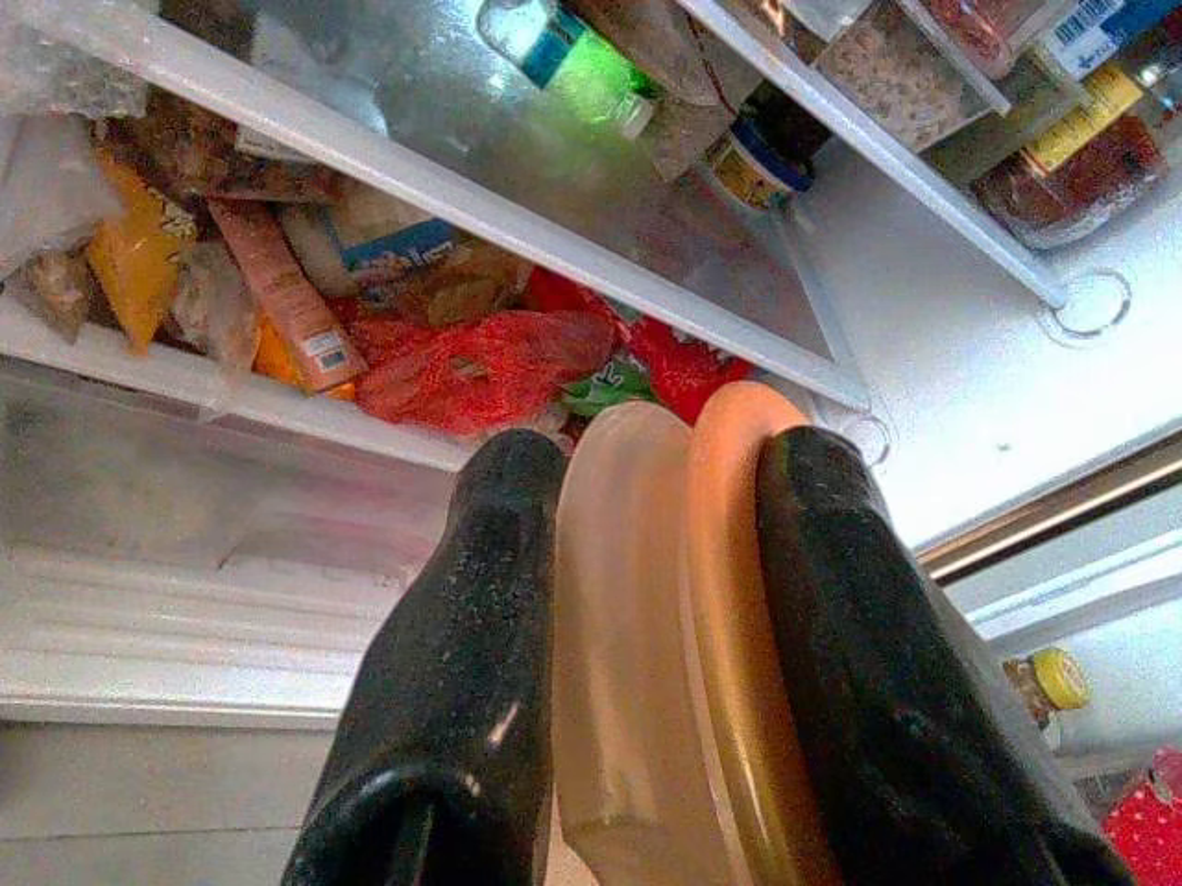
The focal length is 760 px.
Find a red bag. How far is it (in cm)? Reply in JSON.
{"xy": [490, 373], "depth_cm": 56.5}
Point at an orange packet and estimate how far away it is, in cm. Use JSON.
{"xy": [318, 346], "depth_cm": 52.7}
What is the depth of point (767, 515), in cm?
8.1
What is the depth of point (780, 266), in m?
0.693
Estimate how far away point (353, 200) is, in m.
0.518
